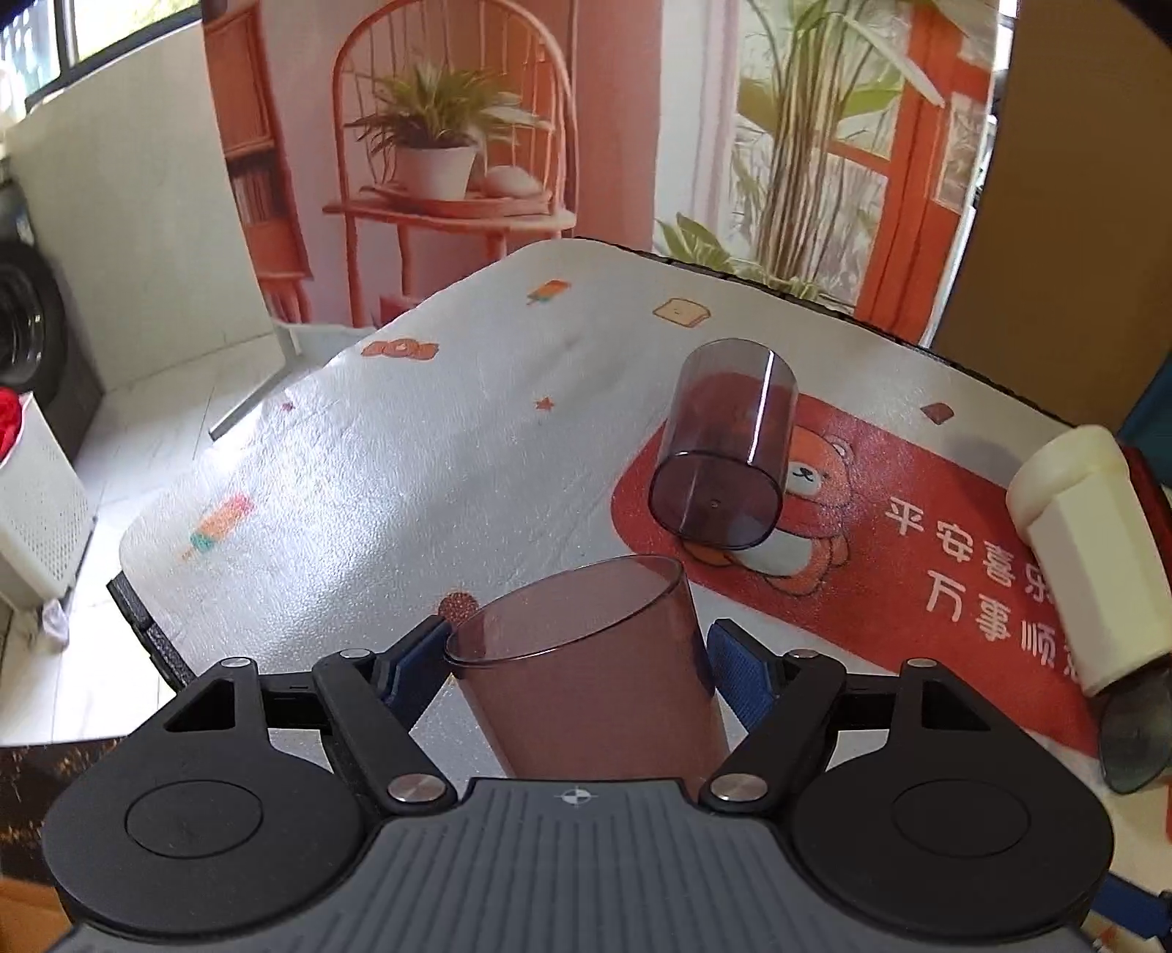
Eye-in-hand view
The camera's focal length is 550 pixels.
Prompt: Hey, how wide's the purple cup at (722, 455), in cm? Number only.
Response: 5.9

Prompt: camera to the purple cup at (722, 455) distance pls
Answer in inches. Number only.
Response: 8.9

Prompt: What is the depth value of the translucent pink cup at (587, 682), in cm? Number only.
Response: 11.1

